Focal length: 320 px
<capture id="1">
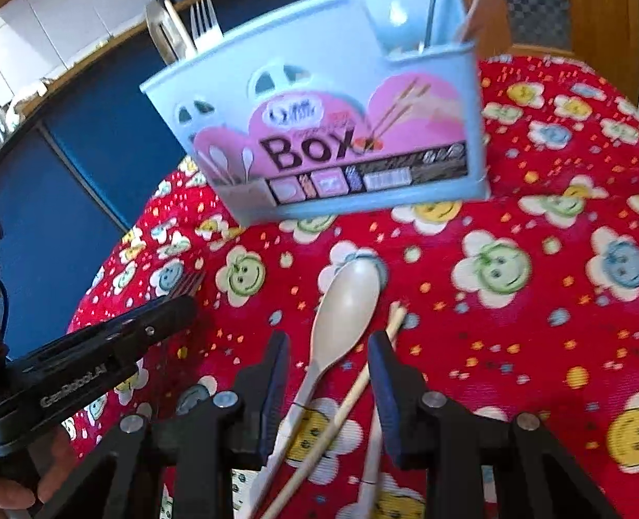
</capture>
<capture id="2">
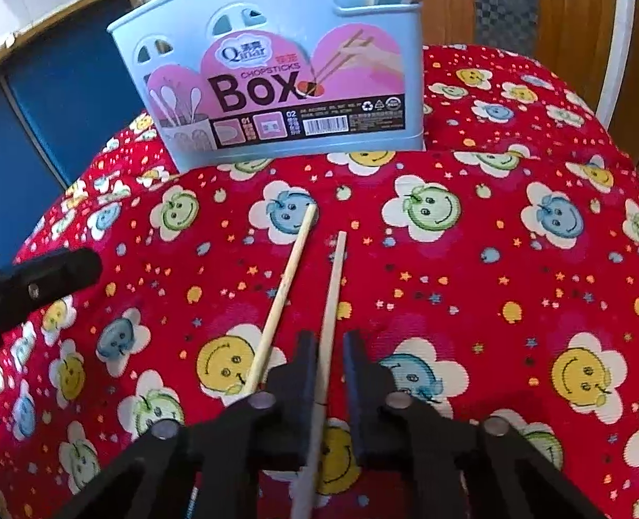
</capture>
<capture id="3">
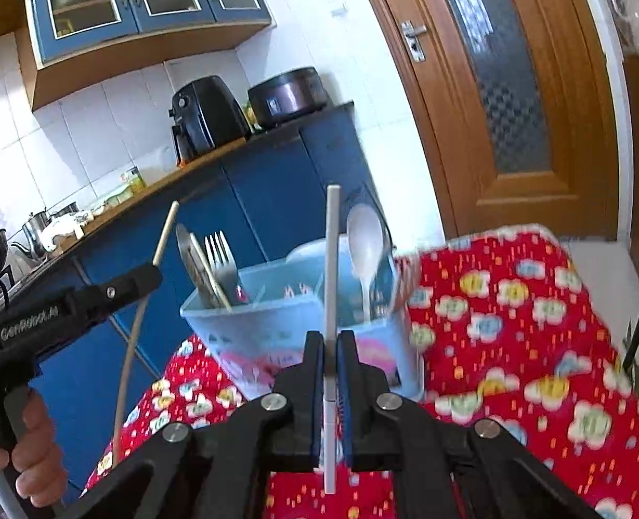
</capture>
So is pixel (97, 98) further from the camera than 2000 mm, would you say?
no
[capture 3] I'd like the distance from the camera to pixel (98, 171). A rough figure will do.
941 mm
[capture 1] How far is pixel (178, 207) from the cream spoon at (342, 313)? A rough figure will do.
262 mm
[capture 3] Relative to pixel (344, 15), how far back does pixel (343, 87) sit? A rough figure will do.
219 mm
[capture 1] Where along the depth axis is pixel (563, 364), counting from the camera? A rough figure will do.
100 mm
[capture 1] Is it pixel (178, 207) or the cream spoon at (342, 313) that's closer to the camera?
the cream spoon at (342, 313)
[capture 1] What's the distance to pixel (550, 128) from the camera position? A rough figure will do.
197 mm
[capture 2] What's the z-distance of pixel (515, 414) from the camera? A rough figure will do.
88 mm
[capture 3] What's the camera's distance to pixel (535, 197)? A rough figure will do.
1111 mm
